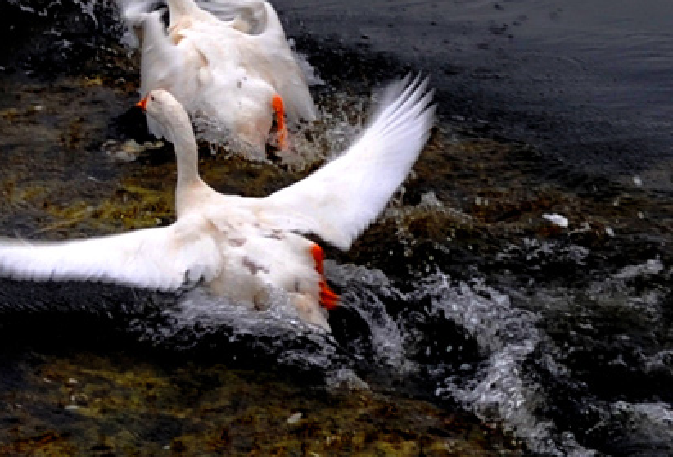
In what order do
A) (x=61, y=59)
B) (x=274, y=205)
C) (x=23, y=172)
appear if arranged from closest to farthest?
(x=274, y=205), (x=23, y=172), (x=61, y=59)

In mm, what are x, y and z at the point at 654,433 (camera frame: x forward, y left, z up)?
(6410, -1455, -936)

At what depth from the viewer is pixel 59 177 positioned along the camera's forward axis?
350 inches

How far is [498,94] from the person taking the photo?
10.2 metres

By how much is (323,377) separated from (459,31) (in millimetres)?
4971

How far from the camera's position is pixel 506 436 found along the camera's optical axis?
6.45 m

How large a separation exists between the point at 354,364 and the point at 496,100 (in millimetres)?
3629

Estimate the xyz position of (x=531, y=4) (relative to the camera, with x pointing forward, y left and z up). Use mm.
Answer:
(11645, -1648, 1897)

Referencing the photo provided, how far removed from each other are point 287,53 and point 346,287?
2479mm

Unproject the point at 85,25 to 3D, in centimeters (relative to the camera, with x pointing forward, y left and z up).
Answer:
(1140, 209, 169)

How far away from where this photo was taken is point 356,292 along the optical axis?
7.68 m

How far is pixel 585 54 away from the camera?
35.8 ft

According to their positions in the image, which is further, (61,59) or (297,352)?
(61,59)

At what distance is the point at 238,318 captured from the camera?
716cm

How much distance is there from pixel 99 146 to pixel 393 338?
121 inches

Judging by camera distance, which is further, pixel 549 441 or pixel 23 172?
pixel 23 172

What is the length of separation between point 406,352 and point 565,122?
3.28 m

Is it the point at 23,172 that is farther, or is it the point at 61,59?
the point at 61,59

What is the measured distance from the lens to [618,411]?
657cm

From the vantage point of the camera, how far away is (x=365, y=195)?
7.71 m

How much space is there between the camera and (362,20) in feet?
37.0

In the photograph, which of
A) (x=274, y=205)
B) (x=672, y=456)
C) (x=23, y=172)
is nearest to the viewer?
(x=672, y=456)

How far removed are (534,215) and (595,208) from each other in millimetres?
407
